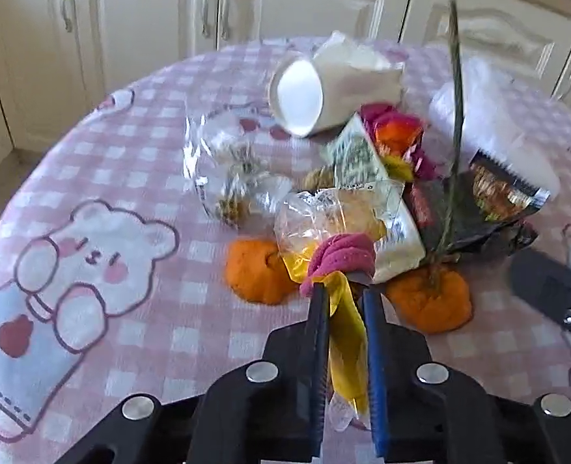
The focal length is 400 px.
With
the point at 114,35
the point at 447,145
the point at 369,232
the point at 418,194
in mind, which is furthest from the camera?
the point at 114,35

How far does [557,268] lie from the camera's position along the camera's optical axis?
0.366 feet

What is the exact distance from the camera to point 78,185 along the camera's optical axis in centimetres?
21.8

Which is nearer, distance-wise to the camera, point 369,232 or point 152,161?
point 369,232

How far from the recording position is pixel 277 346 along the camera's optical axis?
97mm

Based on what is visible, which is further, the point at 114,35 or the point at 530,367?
the point at 114,35

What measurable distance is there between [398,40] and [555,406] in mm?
854

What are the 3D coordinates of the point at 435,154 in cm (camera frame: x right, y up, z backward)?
(9.5, 4.9, -24.2)

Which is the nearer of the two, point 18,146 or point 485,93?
point 485,93

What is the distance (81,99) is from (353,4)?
79.2cm

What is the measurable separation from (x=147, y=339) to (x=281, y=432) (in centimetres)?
10.6

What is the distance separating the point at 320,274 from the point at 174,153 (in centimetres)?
15.3

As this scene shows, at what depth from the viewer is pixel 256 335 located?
16.6 cm

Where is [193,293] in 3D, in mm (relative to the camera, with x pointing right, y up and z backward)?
(-42, -28, -178)

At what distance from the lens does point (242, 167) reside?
0.201 meters

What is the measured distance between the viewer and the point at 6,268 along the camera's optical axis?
6.78 inches

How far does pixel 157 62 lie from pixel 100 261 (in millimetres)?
865

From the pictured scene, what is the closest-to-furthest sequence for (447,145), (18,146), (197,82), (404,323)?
1. (404,323)
2. (447,145)
3. (197,82)
4. (18,146)

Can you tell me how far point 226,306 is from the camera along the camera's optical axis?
0.576 ft

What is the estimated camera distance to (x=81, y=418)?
0.132 metres

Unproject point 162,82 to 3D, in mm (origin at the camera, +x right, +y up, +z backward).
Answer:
(-104, 118, -303)

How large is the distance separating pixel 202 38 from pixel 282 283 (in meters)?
0.826

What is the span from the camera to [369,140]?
0.221 metres
